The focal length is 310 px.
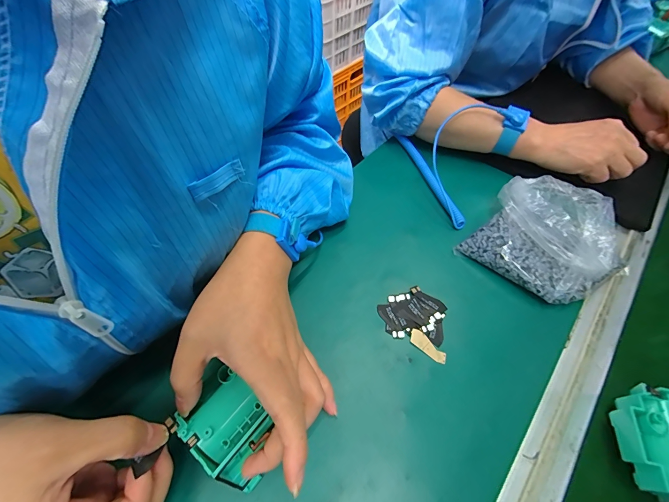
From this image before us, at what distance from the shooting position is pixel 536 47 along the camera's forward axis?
0.421 metres

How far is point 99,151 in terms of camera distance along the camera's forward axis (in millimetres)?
160

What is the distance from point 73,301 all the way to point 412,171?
380 mm

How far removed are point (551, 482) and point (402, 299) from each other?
0.175m

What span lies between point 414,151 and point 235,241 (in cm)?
29.2

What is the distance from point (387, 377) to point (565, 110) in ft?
1.793

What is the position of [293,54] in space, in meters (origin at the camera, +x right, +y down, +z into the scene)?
(-0.031, -0.150, 0.237)

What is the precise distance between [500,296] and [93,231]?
343mm

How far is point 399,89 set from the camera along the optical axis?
0.370 meters

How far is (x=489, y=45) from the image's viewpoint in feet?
1.415

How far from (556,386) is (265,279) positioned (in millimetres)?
269

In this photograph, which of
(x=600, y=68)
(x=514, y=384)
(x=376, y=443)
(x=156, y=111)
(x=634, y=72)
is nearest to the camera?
(x=156, y=111)

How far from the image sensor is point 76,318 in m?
0.160

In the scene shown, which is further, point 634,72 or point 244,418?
point 634,72

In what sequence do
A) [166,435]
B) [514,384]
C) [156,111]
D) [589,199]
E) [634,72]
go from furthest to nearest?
[634,72] > [589,199] > [514,384] > [166,435] > [156,111]

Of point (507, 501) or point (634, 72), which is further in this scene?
point (634, 72)

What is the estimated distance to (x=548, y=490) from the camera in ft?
0.756

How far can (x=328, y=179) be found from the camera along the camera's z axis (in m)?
0.302

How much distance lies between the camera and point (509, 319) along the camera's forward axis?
0.305m

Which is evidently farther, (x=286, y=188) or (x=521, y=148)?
(x=521, y=148)

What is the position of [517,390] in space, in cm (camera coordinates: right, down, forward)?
(15.9, 12.1, 27.0)

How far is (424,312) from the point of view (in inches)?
11.81

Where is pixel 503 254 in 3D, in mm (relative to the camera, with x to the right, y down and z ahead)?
(173, 4, 318)
